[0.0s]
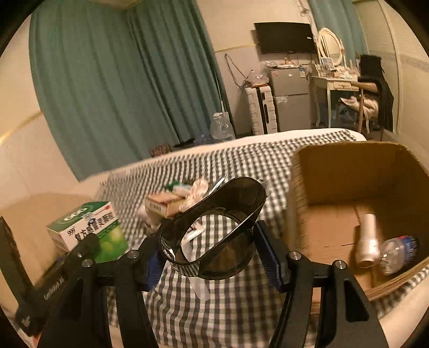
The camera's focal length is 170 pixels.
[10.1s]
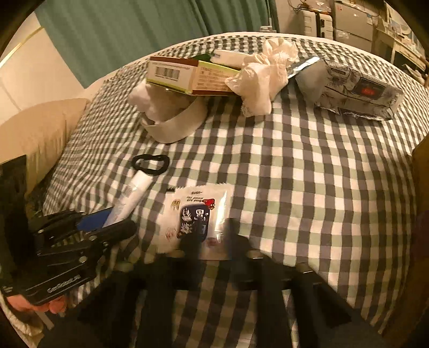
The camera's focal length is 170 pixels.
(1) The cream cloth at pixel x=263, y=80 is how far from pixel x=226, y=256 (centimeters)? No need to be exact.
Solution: Roughly 14 centimeters
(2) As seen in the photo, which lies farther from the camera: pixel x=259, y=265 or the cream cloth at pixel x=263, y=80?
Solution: The cream cloth at pixel x=263, y=80
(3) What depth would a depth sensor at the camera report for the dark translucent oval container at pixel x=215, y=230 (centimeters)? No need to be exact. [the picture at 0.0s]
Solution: Roughly 34 centimeters
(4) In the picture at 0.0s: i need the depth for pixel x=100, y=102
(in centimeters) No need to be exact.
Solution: Roughly 106 centimeters
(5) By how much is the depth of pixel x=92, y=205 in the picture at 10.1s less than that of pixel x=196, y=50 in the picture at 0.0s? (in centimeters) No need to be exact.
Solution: 141 centimeters
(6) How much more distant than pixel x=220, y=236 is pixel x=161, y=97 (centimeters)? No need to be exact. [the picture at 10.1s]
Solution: Roughly 4 centimeters
